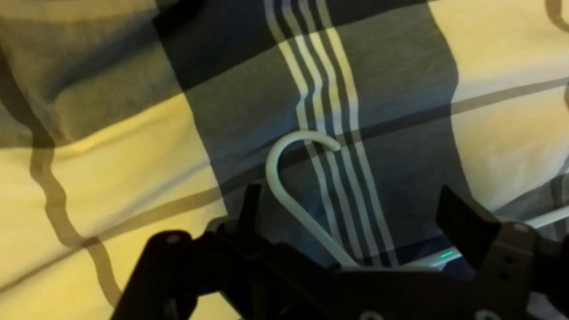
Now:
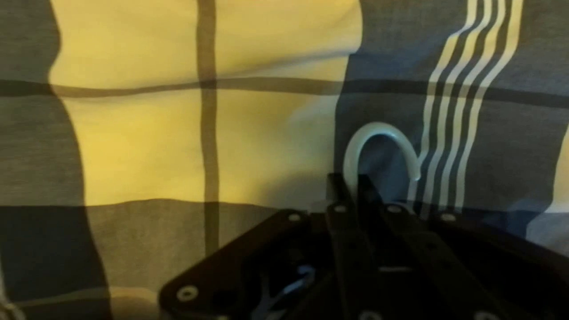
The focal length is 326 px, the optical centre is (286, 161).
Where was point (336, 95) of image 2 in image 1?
[219, 198]
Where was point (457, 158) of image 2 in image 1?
[367, 201]
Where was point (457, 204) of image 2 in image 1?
[388, 248]
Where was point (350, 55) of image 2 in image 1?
[211, 163]
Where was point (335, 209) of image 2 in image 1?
on the gripper
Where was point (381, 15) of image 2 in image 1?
[221, 119]
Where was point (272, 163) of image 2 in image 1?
hidden
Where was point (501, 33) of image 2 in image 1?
[343, 84]
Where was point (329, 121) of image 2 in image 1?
hidden
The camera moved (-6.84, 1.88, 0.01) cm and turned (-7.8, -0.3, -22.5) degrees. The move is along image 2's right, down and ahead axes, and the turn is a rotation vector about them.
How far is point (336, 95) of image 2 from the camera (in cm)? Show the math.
In image 1: (219, 198)
Lens distortion: small
Corrected for the turn = (219, 198) rotated by (7.8, 0.3, 22.5) degrees = (220, 127)
Shift in x = 220 - 336 = -116 px
Pixels from centre = 220 - 286 = -66 px
Depth = (focal length * move right - pixels from centre * move ahead) / shift = (326 * (-6.84) - (-66) * 0.01) / (-116) = (-2229.84 - (-0.66)) / (-116) = -2229.18 / (-116) = 19.2 cm
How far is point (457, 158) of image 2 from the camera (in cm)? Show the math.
In image 1: (367, 201)
Lens distortion: small
Corrected for the turn = (367, 201) rotated by (7.8, 0.3, 22.5) degrees = (355, 185)
Shift in x = 355 - 457 = -102 px
Pixels from centre = 355 - 286 = 69 px
Depth = (focal length * move right - pixels from centre * move ahead) / shift = (326 * (-6.84) - 69 * 0.01) / (-102) = (-2229.84 - 0.69) / (-102) = -2230.53 / (-102) = 21.9 cm
